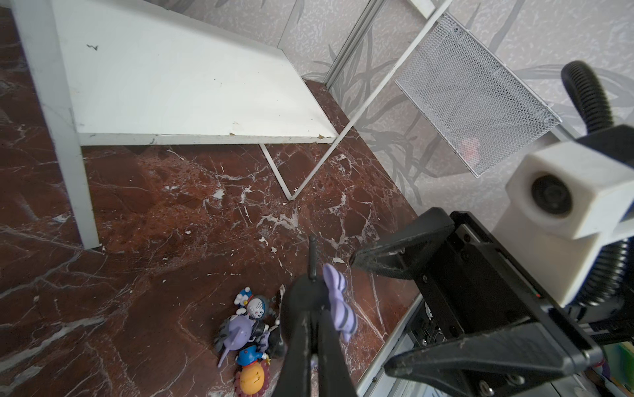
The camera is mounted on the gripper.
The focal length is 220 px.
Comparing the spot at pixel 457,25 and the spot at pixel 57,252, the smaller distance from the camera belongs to the spot at pixel 57,252.
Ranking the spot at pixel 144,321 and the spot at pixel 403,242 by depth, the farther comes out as the spot at pixel 144,321.
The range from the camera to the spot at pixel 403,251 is 7.5 in.
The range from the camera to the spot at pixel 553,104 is 20.9 in.
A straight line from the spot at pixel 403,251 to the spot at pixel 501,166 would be 24.6 in long.
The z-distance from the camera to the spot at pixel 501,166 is 24.3 in.
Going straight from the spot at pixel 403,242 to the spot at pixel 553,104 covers 26.4 in.
